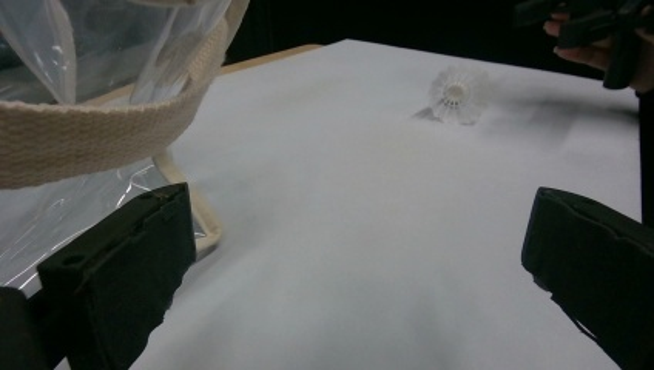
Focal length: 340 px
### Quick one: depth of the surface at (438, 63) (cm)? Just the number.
55.5

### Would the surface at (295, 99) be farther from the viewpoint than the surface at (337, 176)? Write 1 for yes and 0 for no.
1

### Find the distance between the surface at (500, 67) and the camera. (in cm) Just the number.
54.7

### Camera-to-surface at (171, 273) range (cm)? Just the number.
7.8

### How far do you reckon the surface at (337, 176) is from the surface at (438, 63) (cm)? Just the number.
38.5

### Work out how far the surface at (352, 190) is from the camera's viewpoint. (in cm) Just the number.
25.8

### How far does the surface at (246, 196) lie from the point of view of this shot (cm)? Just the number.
24.9

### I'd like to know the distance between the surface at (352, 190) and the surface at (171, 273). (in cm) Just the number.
18.9

